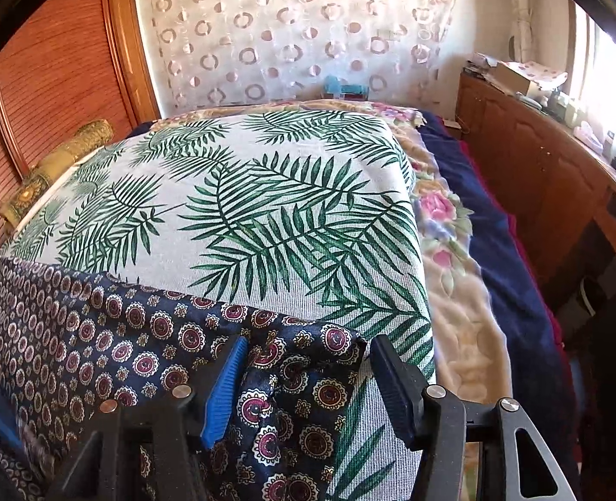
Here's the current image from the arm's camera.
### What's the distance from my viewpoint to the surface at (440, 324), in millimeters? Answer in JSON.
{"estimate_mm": 406}

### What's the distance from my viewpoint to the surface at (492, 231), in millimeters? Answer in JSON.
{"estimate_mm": 560}

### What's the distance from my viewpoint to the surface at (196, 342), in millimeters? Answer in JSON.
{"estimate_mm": 123}

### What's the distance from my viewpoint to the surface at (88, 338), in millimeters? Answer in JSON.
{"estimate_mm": 120}

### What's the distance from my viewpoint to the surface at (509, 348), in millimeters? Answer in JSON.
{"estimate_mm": 349}

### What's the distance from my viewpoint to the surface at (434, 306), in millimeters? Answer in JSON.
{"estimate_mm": 431}

